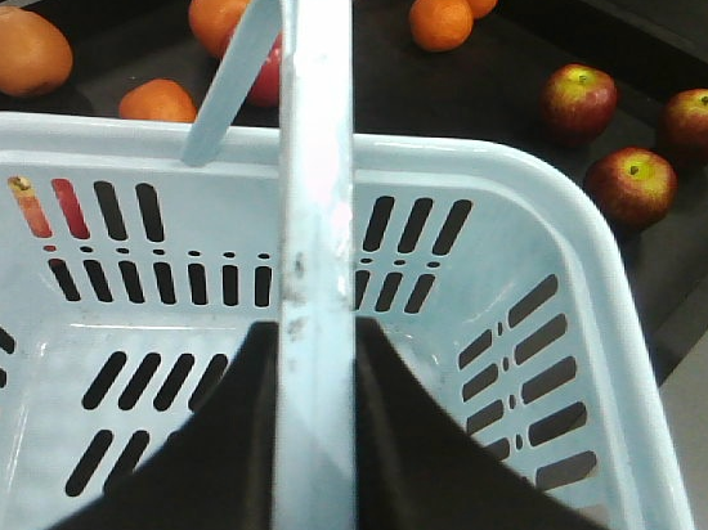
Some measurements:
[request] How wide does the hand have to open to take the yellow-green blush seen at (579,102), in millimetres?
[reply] 71 millimetres
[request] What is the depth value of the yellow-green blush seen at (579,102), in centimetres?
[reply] 62.8 centimetres
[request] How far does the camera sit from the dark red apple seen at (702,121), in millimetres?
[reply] 611 millimetres
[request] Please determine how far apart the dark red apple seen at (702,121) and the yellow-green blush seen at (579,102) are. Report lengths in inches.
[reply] 4.4 inches
